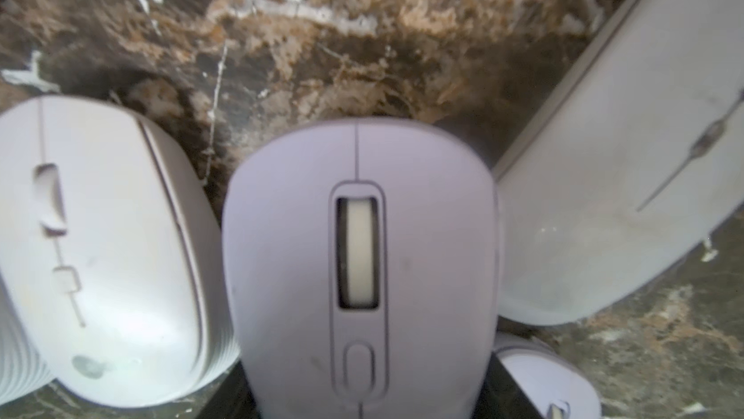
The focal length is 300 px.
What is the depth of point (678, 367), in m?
0.130
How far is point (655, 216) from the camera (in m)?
0.075
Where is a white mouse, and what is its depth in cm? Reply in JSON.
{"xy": [95, 247], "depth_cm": 7.8}
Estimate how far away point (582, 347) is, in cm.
12.6
